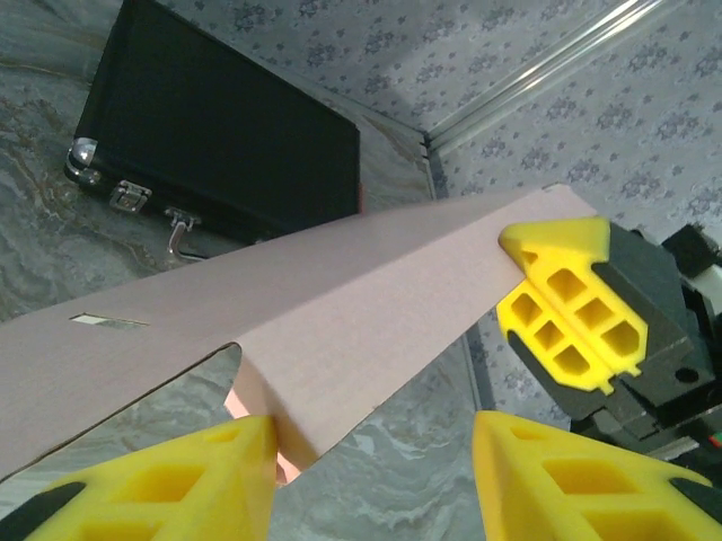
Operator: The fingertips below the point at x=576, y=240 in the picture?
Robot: Yes
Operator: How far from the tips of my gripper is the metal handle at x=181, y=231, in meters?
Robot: 0.379 meters
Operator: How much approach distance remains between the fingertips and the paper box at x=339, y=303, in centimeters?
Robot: 2.7 centimeters
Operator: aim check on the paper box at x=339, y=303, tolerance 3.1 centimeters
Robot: Yes
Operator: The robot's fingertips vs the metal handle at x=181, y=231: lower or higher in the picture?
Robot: Lower
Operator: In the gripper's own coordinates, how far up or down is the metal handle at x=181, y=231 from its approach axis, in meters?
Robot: Down by 0.075 meters
